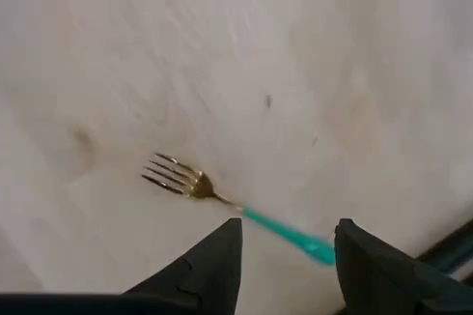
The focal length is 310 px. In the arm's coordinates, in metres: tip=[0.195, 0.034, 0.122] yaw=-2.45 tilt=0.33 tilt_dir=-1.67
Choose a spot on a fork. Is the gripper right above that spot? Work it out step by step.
Fork: pixel (229, 205)
Going straight down, the gripper lands at: (230, 178)
Gap right in the image: about -0.002 m
Gap up in the image: about -0.021 m
Image right, in the arm's axes = (cos(yaw), sin(yaw)) = (cos(-2.45), sin(-2.45)) = (-0.770, -0.638)
Image up, in the arm's axes = (-sin(yaw), cos(yaw)) = (0.638, -0.770)
Move = gap right * image right + gap up * image up = -0.002 * (-0.770, -0.638) + (-0.021) * (0.638, -0.770) = (-0.012, 0.017) m
Goal = tip + move = (0.195, 0.034) + (-0.012, 0.017) = (0.183, 0.051) m
Length of the move = sqrt((-0.012)^2 + 0.017^2) = 0.021 m
Lined up (within 0.02 m)? 0.021 >= 0.02, so no
